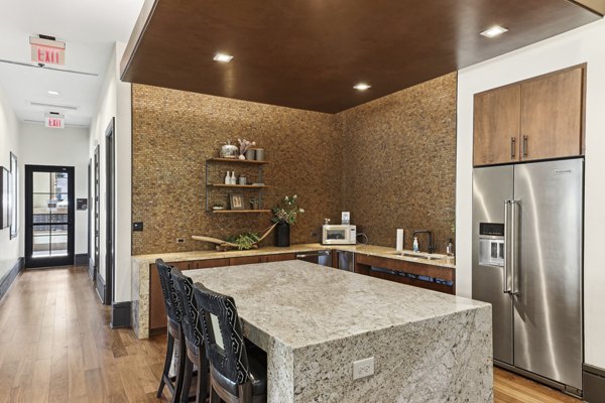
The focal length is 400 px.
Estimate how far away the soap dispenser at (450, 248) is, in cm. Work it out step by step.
Opposite edges: (450, 238), (450, 256)
Actual size ≈ 20.1 cm
Size in pixels = 256 − 238 = 18 px
Depth = focal length × actual size / size in pixels = 400 × 20.1 / 18 = 446.7 cm
